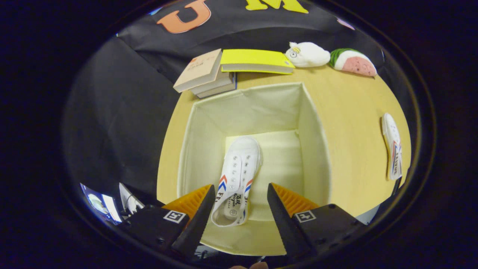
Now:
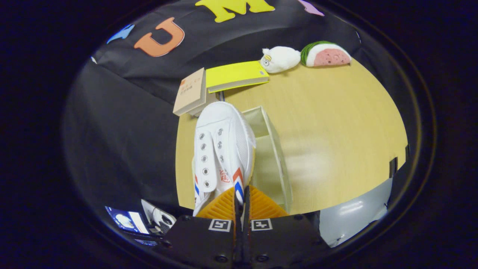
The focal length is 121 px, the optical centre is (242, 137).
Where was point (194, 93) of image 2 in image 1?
[203, 70]
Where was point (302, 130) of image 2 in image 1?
[325, 133]
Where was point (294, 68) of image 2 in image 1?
[321, 67]
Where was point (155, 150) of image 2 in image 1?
[145, 132]
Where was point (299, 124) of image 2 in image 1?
[323, 125]
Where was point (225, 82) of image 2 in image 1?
[245, 63]
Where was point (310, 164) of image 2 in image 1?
hidden
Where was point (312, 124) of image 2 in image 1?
[336, 129]
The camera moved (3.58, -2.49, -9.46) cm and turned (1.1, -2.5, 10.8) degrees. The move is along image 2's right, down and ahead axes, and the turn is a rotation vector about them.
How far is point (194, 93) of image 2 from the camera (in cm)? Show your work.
Match in image 1: (203, 70)
Lens distortion: too large to triangulate
Depth by eye ≈ 42.9 cm
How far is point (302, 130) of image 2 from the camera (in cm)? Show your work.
Match in image 1: (325, 133)
Lens distortion: too large to triangulate
Depth by eye ≈ 34.9 cm
